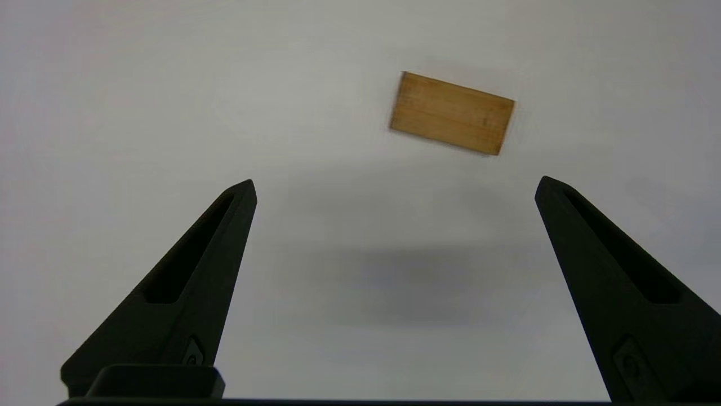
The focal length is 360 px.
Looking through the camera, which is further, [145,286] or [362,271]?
[362,271]

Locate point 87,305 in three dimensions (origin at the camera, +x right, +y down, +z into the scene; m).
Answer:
(-0.184, 0.067, 0.242)

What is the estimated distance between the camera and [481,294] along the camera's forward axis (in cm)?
23.4

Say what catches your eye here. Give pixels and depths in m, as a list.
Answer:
- slab (452,113): 0.205 m

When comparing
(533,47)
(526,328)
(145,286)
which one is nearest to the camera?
(145,286)

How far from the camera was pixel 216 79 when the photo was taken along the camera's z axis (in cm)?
22.0

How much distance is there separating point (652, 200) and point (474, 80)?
0.133m

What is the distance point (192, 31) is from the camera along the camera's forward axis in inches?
8.50

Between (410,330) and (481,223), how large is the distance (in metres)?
0.083

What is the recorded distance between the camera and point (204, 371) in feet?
0.204

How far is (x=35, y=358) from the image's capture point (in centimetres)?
24.9

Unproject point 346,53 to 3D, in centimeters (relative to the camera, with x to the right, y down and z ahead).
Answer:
(-0.9, -9.0, 21.5)

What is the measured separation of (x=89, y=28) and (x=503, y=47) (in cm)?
24.8

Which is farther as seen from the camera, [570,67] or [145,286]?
[570,67]

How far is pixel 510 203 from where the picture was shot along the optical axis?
22.5 centimetres

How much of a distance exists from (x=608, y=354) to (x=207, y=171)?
0.218 m

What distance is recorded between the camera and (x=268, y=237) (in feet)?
0.763

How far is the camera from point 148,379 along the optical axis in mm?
60
